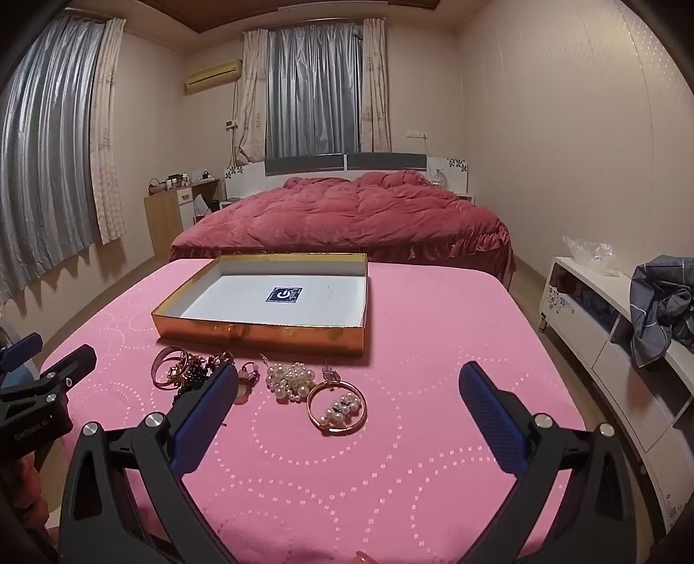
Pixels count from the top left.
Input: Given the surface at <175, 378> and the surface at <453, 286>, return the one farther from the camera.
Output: The surface at <453, 286>
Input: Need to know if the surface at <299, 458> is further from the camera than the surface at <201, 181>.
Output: No
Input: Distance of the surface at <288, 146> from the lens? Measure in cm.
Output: 295.4 centimetres
